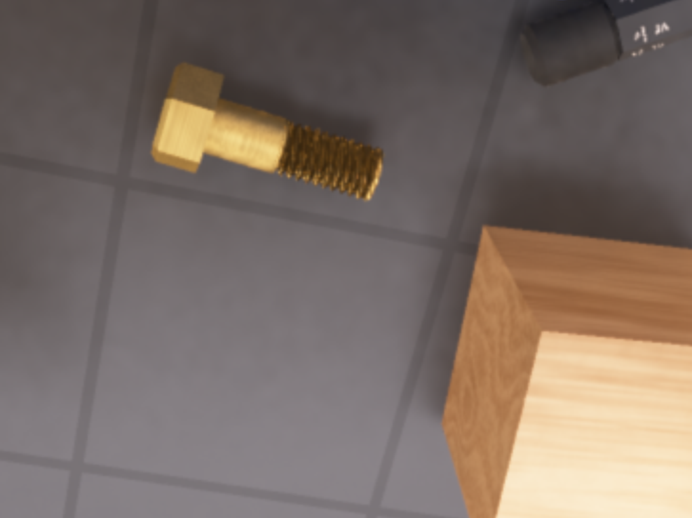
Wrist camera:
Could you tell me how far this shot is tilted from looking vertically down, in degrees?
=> approximately 23 deg
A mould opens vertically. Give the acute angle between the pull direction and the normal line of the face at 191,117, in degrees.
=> approximately 1 deg
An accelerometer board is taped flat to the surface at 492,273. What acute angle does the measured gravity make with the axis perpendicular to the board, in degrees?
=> approximately 90 deg
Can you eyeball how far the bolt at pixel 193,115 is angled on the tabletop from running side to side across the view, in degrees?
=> approximately 19 deg
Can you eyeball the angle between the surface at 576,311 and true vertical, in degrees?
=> approximately 0 deg
